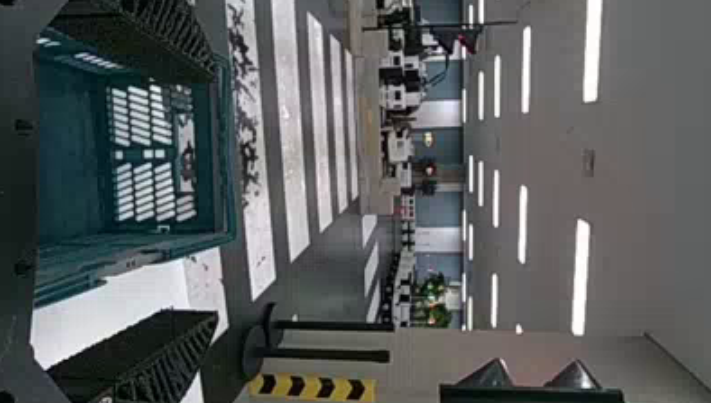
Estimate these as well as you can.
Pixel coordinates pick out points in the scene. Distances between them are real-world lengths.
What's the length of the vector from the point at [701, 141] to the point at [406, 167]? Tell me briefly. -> ~9.1m
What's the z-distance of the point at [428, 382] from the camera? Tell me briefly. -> I'd estimate 2.4m.
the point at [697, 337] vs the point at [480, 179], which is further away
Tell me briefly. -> I think the point at [480, 179].
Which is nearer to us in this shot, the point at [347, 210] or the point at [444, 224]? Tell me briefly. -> That's the point at [347, 210].
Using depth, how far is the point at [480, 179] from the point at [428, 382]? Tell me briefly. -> Approximately 8.5m.
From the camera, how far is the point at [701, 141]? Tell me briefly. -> It's roughly 2.2m from the lens.
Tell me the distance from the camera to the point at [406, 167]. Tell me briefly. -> Somewhere near 11.3m.
